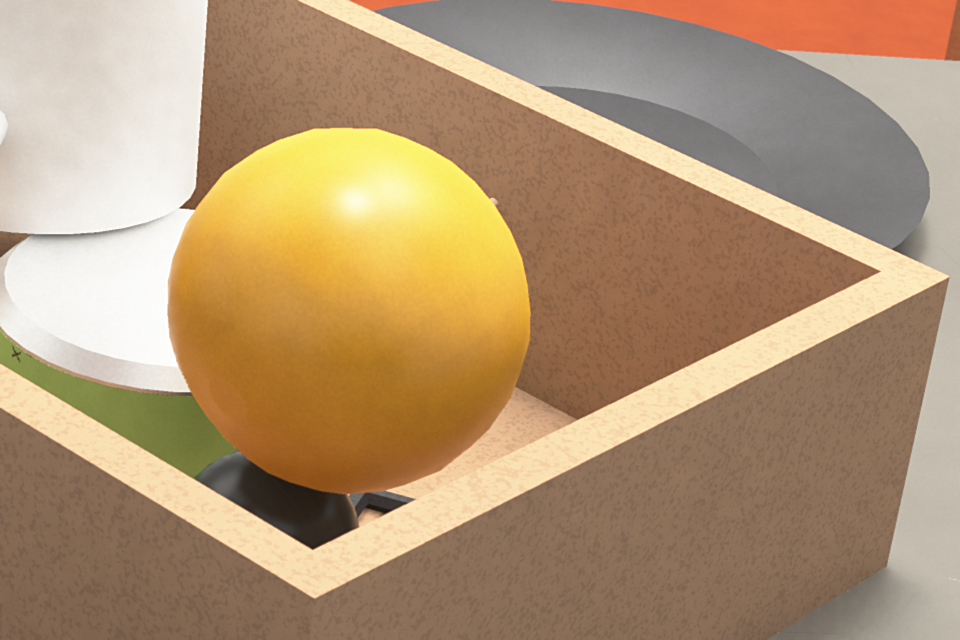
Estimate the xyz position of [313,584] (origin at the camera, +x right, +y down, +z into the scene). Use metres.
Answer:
(-0.029, 0.046, 0.530)

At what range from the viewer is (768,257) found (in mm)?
685

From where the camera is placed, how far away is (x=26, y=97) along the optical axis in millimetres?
697

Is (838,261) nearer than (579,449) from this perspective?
No

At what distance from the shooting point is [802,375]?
2.075 feet

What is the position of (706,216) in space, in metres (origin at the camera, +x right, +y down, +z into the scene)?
(0.051, -0.023, 0.693)

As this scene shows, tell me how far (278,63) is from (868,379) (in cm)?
19.2

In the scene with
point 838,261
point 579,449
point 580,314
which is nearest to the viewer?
point 579,449

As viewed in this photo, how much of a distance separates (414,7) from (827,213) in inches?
6.12

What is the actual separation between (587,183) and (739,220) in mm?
44

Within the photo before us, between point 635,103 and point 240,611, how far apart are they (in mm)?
393

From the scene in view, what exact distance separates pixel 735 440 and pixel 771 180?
25.9cm

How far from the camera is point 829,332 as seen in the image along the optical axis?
25.07 inches

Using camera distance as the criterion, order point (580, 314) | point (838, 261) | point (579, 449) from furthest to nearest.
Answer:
point (580, 314) → point (838, 261) → point (579, 449)

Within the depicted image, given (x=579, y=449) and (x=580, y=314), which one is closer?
(x=579, y=449)

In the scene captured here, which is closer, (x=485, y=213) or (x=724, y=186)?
(x=485, y=213)

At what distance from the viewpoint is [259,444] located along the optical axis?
59.9 centimetres

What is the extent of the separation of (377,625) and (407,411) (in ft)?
0.18

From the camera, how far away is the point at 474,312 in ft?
1.93

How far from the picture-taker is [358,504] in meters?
0.69

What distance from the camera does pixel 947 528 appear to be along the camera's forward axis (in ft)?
2.36

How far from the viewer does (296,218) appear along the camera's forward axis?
22.96 inches

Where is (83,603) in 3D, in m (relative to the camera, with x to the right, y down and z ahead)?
(-0.074, 0.053, 0.570)
